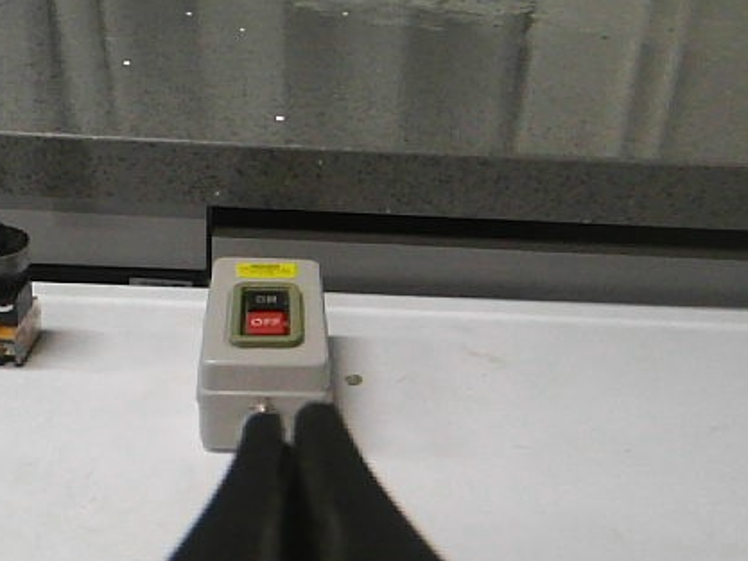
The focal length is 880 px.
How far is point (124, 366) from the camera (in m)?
0.46
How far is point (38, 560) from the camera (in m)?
0.34
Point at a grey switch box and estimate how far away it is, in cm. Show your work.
Location: (264, 359)
Edge pixels: (201, 353), (329, 353)
Size in pixels = 329 − 201 = 128 px
Physical size ≈ 5.6 cm
Distance from the camera = focal length × physical size ÷ size in pixels = 880 × 5.6 ÷ 128 = 38.5 cm
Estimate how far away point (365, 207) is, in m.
0.51
